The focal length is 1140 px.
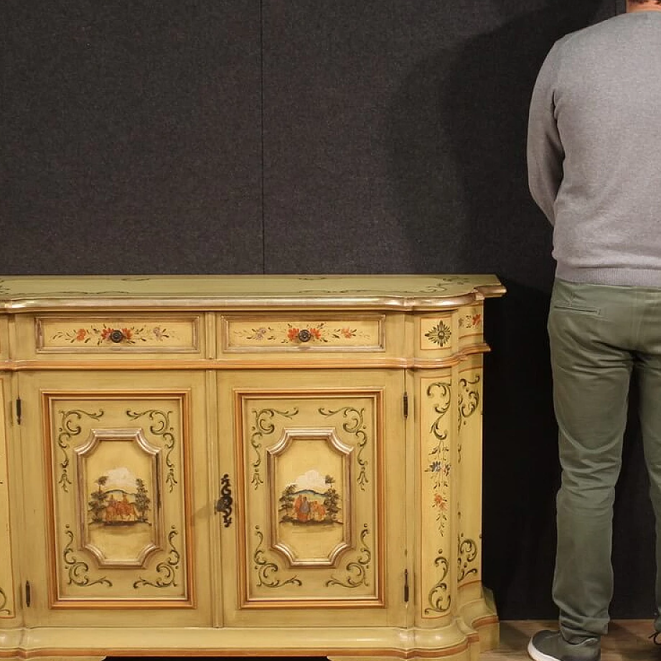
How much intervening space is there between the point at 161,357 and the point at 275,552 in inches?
22.3

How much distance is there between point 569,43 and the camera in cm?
260

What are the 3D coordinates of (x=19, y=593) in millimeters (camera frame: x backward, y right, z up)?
(-2875, -776, -654)

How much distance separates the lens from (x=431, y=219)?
306 centimetres

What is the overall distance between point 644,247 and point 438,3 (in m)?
0.90

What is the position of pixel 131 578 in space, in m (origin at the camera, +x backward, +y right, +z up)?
(-2.88, -0.50, -0.62)

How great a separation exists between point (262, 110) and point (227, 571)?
1.20 metres

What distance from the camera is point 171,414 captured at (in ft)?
9.20

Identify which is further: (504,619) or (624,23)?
(504,619)

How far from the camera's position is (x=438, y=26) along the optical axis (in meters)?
2.98

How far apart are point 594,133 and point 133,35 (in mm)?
1250

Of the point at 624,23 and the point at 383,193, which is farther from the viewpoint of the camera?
the point at 383,193

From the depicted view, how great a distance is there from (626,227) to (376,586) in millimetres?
1078

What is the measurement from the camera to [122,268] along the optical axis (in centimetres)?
309

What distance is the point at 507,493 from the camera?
318 centimetres

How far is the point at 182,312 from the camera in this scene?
2.74 meters

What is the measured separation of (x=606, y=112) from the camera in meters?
2.52

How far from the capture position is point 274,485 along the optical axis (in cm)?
283

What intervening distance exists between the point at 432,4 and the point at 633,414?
1.25 m

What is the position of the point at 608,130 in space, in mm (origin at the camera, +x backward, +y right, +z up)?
(-2526, 624, 447)
